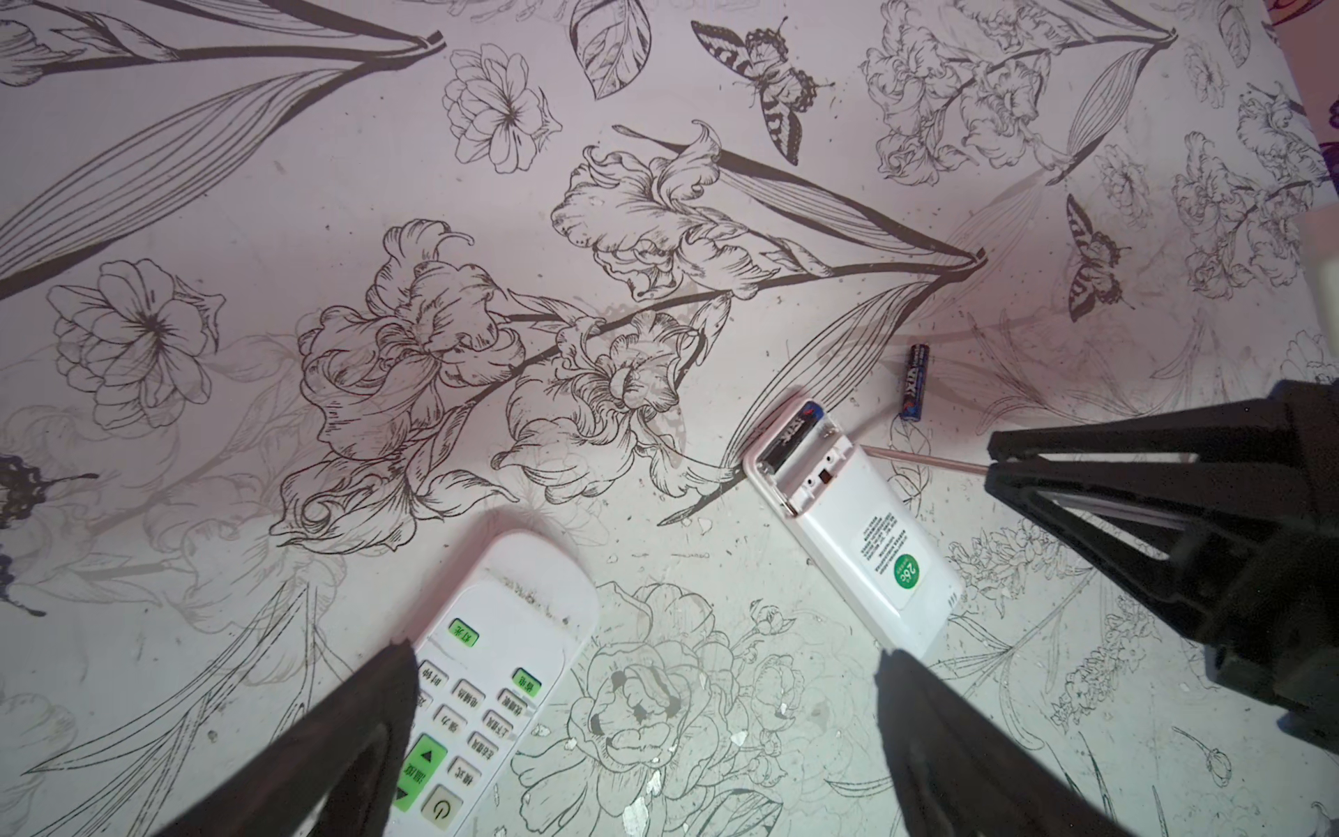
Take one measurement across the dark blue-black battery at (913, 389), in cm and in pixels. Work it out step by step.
Actual size ≈ 4.3 cm
Edges: (909, 420), (919, 344)
Size in pixels = √((919 − 909)² + (420 − 344)²) = 77 px
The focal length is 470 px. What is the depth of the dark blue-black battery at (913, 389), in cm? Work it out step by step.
Depth = focal length × actual size ÷ size in pixels = 470 × 4.3 ÷ 77 = 26.2 cm
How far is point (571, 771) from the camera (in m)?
0.200
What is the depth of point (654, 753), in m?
0.210
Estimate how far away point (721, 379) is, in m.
0.246
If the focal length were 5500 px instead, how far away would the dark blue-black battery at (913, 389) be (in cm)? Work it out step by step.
Depth = focal length × actual size ÷ size in pixels = 5500 × 4.3 ÷ 77 = 307.1 cm
